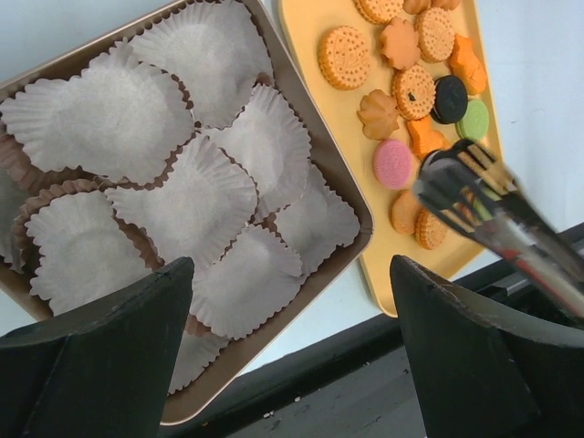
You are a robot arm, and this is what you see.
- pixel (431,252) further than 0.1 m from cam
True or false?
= true
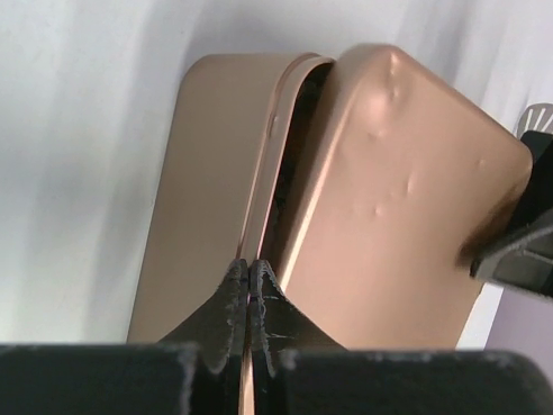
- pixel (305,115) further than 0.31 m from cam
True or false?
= false
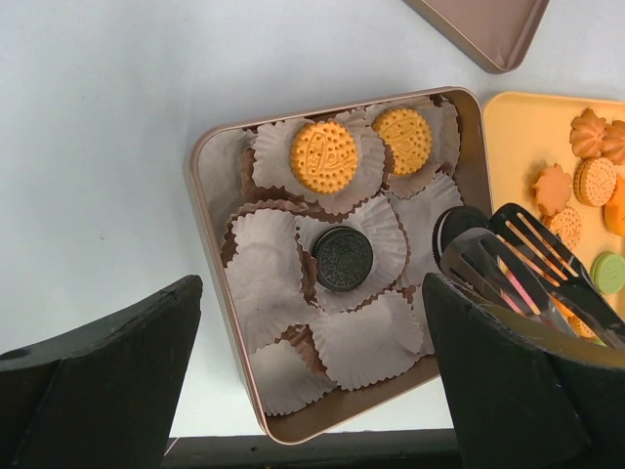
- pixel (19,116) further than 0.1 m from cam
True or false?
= true
